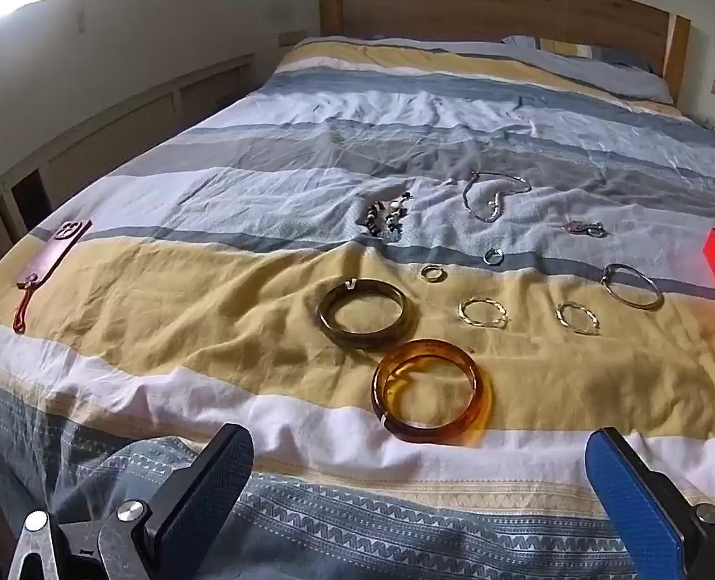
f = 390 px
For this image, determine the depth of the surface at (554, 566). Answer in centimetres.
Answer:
15
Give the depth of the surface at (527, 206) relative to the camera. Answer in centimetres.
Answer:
44
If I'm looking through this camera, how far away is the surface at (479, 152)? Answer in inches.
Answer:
23
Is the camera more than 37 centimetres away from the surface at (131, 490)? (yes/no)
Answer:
no
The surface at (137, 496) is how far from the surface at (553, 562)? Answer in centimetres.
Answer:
24
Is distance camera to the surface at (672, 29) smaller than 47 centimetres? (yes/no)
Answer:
no
